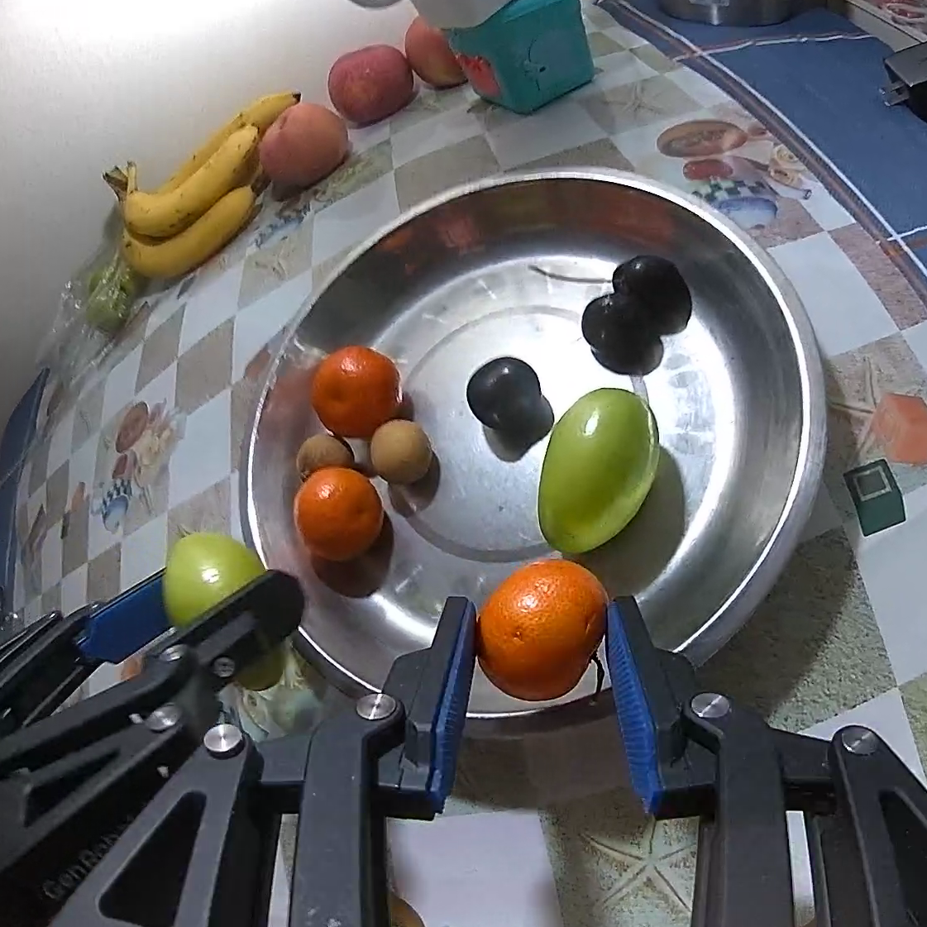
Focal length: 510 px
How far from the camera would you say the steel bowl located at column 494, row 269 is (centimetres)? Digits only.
23.1
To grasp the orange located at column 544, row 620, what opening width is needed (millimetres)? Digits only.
28
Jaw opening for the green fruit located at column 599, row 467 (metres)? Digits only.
0.035
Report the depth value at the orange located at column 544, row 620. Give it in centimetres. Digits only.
11.2
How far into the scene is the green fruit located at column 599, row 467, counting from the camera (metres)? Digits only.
0.151
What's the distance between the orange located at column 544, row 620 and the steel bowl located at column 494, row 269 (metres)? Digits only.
0.181
